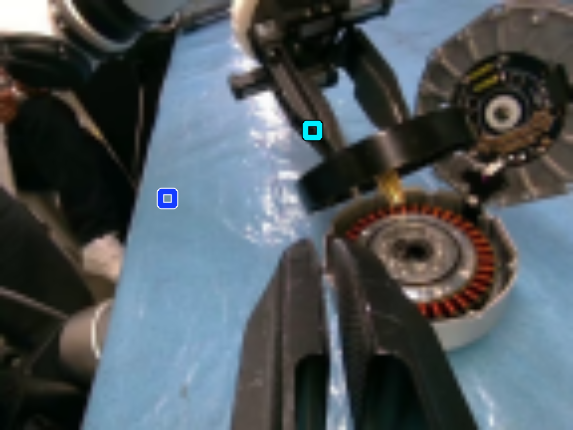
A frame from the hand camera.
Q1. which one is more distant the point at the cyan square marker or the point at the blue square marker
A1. the point at the blue square marker

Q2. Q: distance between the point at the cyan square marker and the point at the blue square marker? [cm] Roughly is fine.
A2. 20 cm

